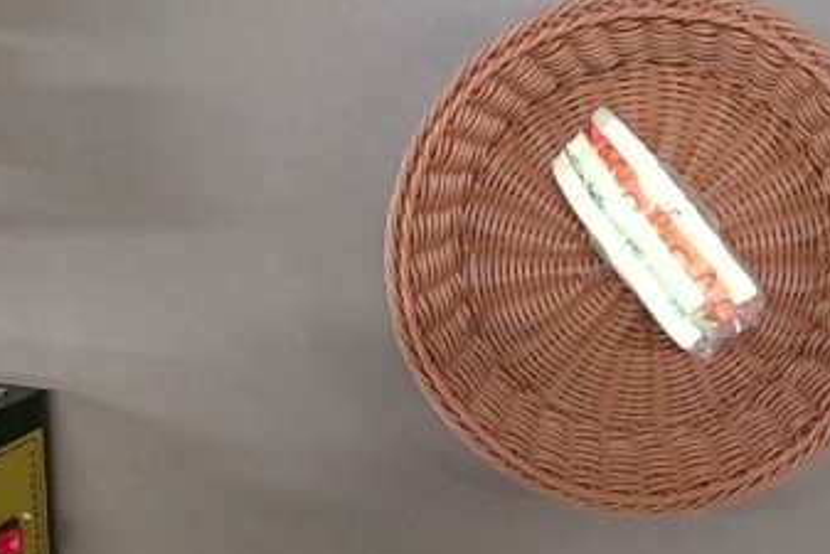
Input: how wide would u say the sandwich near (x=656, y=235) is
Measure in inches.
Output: 2.0 in, roughly.
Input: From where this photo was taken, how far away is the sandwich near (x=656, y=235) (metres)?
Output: About 0.480 m from the camera.
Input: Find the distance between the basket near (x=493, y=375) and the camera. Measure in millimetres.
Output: About 585 mm.
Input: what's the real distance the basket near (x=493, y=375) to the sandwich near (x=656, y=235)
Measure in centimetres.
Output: That's roughly 15.3 cm.
